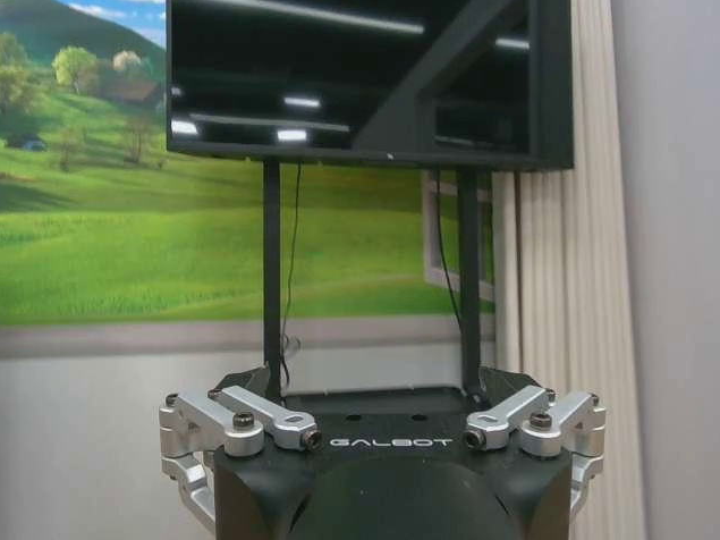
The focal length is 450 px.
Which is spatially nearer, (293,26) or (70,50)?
(293,26)

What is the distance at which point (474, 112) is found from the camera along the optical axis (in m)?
1.05

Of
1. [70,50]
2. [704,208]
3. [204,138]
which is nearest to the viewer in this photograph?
[204,138]

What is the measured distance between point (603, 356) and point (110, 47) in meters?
1.53

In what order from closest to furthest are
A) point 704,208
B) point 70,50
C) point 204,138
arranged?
point 204,138 < point 704,208 < point 70,50

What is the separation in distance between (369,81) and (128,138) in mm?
640

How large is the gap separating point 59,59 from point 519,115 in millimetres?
1165

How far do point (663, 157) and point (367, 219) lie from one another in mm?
775

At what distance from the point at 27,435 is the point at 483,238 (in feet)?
4.24

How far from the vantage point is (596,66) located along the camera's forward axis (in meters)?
1.23

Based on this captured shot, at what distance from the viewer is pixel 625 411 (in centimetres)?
118.5

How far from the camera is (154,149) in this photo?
114.7 centimetres

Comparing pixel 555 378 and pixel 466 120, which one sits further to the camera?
pixel 555 378

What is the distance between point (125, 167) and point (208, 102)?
367 millimetres

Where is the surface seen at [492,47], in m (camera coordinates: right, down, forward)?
(0.319, -0.536, 1.067)

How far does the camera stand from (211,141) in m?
0.92

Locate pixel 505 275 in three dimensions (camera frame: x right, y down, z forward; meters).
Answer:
(0.384, 0.014, 1.176)

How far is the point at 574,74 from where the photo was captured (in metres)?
1.22

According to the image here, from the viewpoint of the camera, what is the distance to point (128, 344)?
111.6cm

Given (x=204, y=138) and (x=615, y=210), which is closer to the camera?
(x=204, y=138)

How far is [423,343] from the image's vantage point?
1.25 m

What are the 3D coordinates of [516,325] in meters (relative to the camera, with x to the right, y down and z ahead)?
(0.409, 0.145, 1.160)

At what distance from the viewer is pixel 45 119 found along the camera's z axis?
1105 mm
